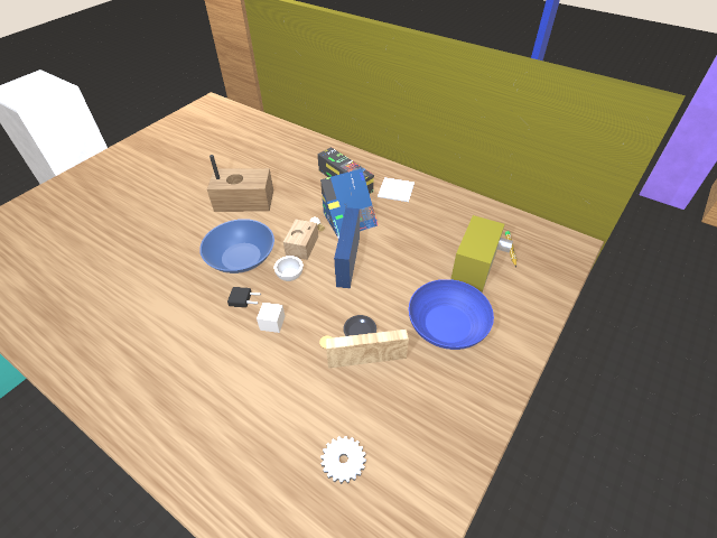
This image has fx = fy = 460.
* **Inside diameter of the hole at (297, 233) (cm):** 2
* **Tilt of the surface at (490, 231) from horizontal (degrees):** 0
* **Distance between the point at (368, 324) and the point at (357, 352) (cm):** 8
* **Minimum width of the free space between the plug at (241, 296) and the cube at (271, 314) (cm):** 2
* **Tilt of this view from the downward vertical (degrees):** 42
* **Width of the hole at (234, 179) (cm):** 3
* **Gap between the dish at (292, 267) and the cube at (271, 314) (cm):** 7
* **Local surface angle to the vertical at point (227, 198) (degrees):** 0
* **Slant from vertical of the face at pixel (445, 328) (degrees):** 90
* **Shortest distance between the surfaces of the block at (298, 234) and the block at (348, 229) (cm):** 5
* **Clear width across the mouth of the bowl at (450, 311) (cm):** 13
